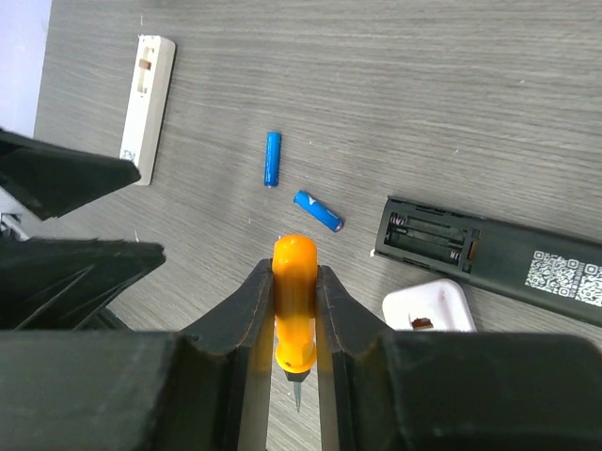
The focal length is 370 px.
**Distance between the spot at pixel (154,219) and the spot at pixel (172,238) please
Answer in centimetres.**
approx. 3.5 cm

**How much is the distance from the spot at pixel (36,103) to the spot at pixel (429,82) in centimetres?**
approx. 59.3 cm

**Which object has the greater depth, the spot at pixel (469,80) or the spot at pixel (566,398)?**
the spot at pixel (469,80)

